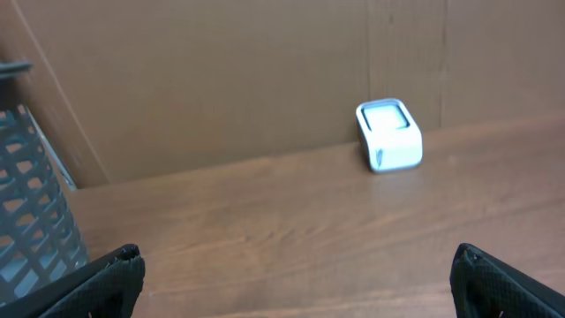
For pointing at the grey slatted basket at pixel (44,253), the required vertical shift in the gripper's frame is down.
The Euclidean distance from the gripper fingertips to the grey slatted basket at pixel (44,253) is 32 cm.
